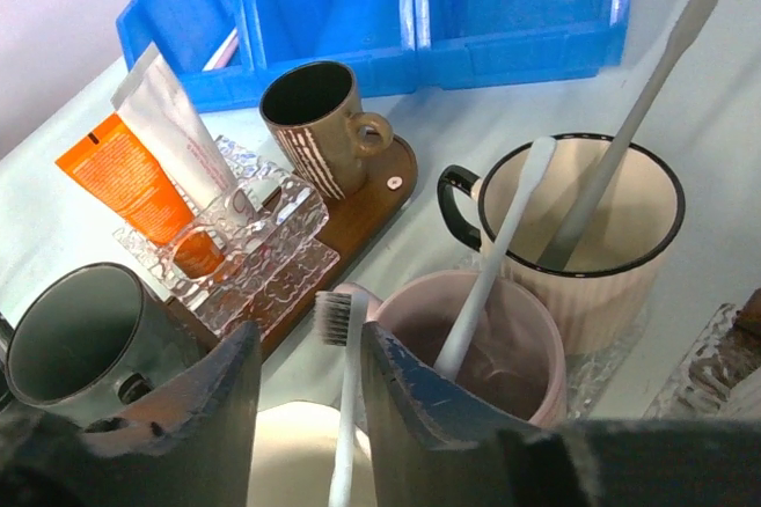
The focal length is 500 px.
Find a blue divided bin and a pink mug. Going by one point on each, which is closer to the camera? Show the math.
Blue divided bin: at (414, 41), depth ~ 41.4 cm
Pink mug: at (513, 370), depth ~ 27.2 cm
Depths: 27.2 < 41.4
Closer: pink mug
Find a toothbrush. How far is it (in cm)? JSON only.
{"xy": [452, 354], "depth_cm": 24.9}
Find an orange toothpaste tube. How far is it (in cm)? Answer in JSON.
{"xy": [114, 168], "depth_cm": 27.1}
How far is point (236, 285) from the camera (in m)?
0.285
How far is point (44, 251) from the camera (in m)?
0.517
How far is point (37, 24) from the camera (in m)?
0.673
